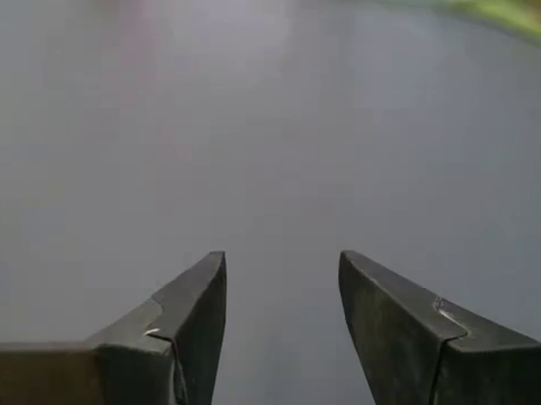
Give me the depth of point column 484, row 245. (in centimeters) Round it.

22

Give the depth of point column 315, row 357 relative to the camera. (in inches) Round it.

7

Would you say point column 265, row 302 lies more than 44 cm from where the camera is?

no

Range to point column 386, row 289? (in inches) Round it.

3

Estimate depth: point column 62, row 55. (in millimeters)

295

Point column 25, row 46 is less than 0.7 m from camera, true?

yes

